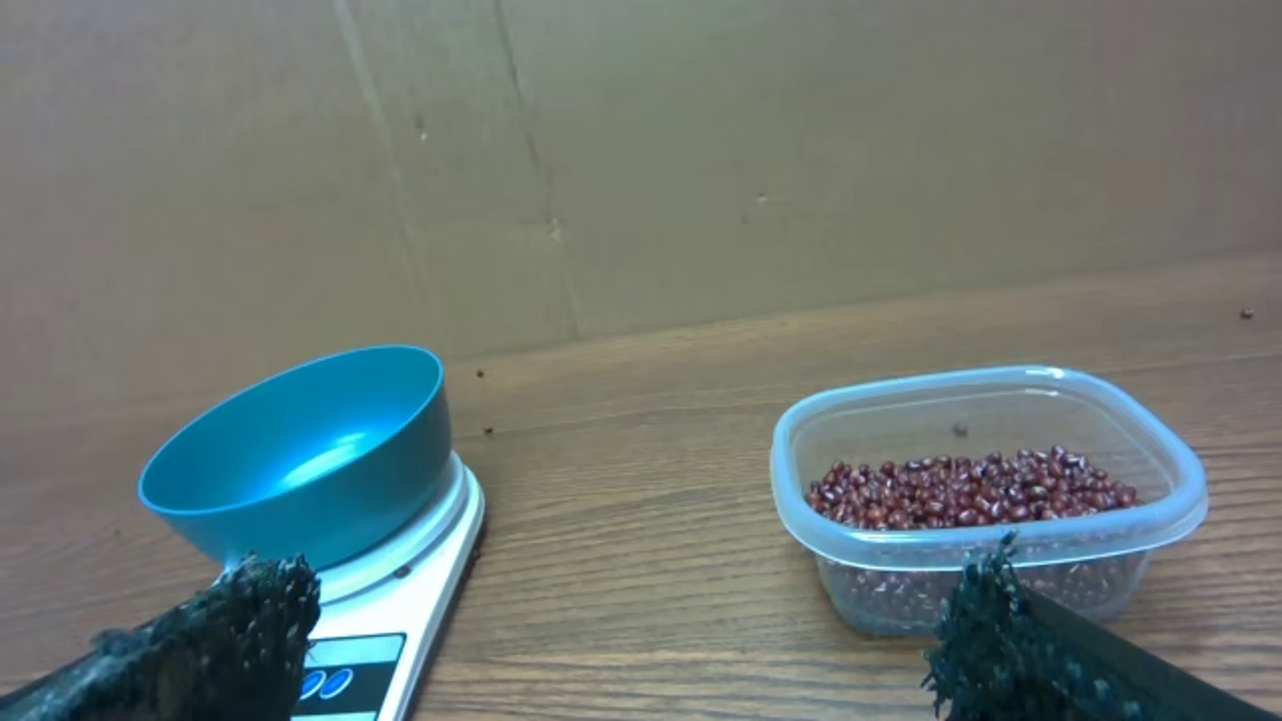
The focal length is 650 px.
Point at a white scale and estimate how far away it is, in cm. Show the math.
Position in the image: (389, 591)
Edge pixels: (329, 568), (446, 616)
Apparent size = √((446 - 329)² + (616 - 568)²) = 126 px
Real size ≈ 6.7 cm
Distance from the camera = focal length · real size / apparent size = 650 · 6.7 / 126 = 34.6 cm
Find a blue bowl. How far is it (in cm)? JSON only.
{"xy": [345, 423], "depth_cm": 44.6}
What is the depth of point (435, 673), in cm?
31.8
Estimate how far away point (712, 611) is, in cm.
31.7
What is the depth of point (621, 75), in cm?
54.0
